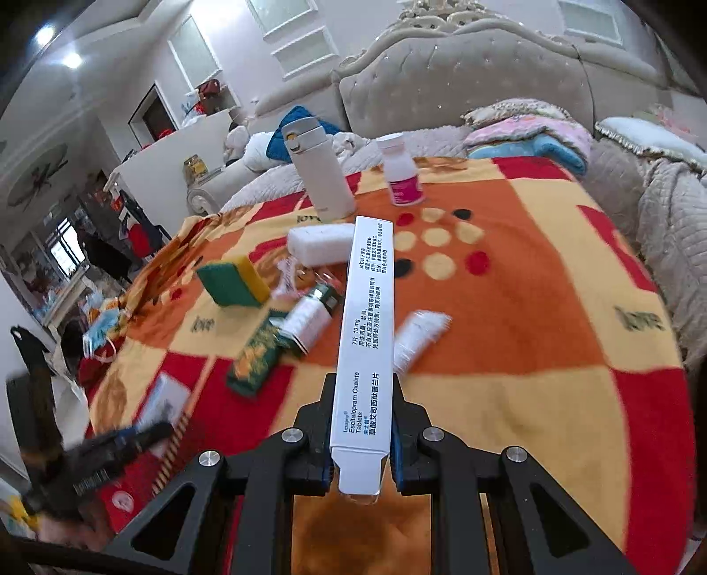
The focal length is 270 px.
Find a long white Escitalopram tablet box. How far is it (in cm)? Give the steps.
Pixel: (364, 349)
Edges: (338, 358), (393, 362)
Apparent size = sqrt((393 - 338)**2 + (362 - 358)**2) = 55 px
True size ~ 2.0 cm
Depth = focal length * true size / apparent size = 270 * 2.0 / 55 = 9.8 cm
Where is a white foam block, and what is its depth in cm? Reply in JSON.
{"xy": [320, 243], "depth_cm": 26.4}
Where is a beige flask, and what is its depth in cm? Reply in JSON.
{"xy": [320, 176], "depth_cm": 36.7}
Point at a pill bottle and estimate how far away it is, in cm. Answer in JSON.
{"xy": [400, 170], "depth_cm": 34.0}
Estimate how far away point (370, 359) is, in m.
0.096
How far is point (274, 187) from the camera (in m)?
1.242
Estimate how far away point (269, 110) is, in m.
1.532
